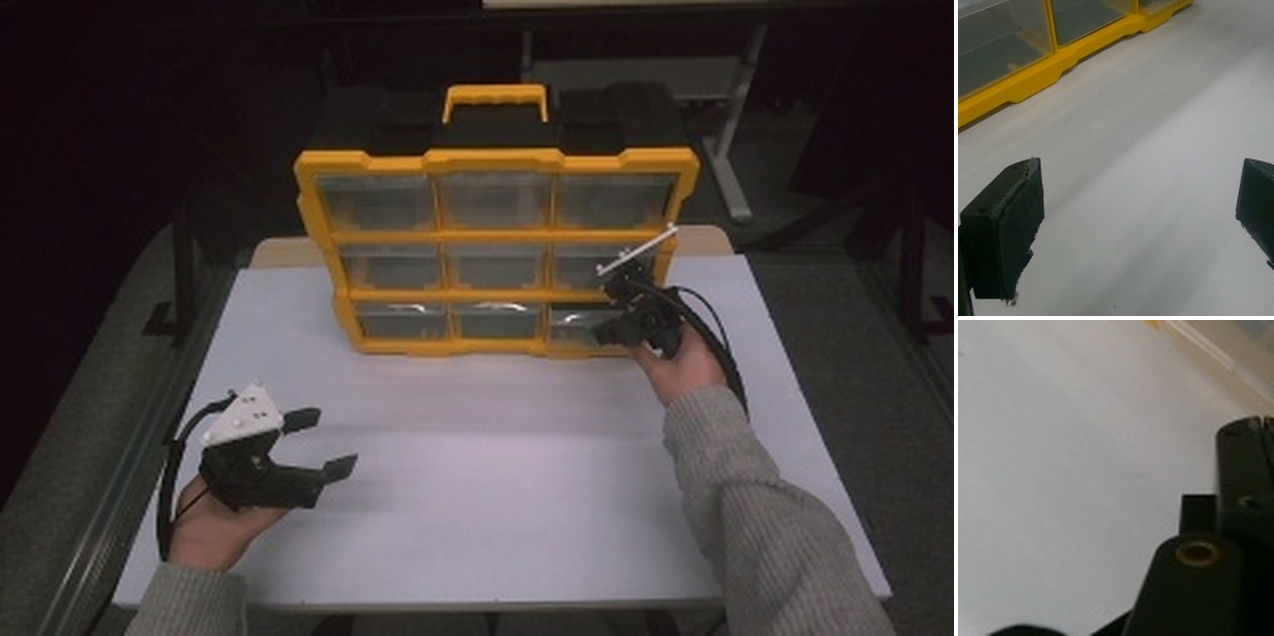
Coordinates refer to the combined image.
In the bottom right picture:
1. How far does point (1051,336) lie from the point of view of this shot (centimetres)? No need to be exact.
It's 21 cm away.
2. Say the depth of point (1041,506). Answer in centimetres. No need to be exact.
About 20 cm.
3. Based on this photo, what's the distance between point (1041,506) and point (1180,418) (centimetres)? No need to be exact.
I get 6 cm.
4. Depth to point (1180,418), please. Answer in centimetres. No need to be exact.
I'd estimate 19 cm.
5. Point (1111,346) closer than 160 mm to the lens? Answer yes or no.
No
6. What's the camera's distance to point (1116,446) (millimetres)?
About 198 mm from the camera.
